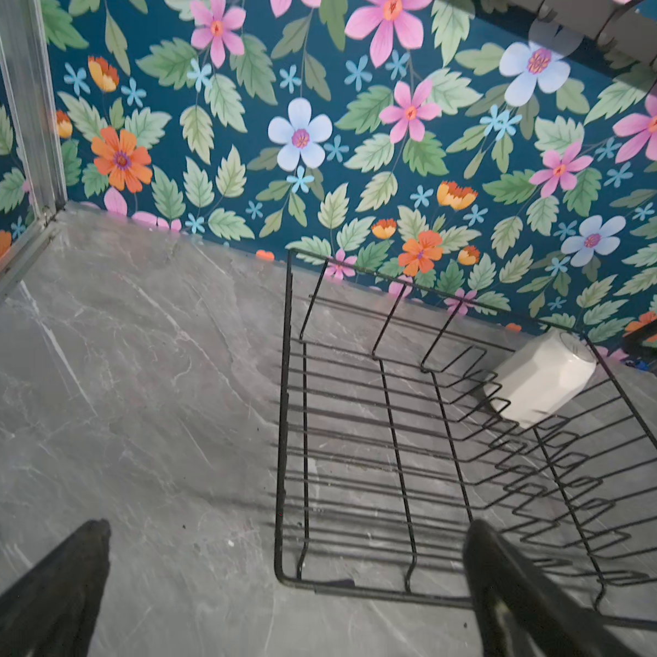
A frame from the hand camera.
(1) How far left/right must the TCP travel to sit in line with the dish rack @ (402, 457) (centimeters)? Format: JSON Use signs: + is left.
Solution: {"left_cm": -14.2}
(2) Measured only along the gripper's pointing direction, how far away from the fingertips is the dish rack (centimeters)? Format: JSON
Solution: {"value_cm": 26.9}
